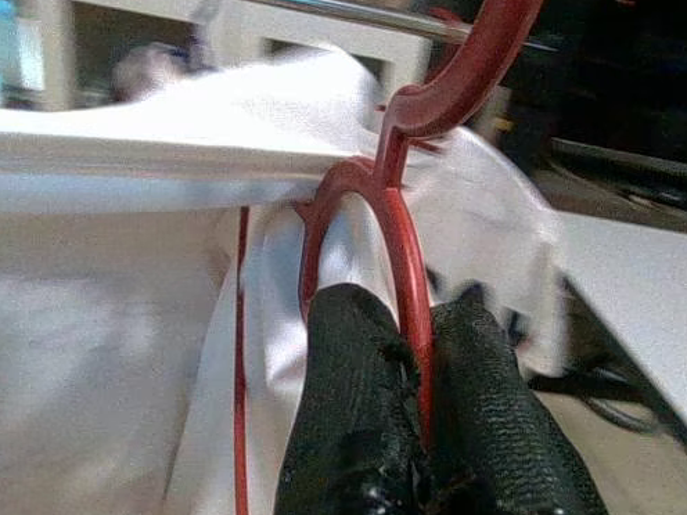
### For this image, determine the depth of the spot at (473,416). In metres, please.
0.063 metres

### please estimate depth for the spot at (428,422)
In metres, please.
0.069 metres

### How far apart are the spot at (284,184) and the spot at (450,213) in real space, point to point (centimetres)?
46.3 centimetres

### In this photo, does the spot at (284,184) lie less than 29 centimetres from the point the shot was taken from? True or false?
true

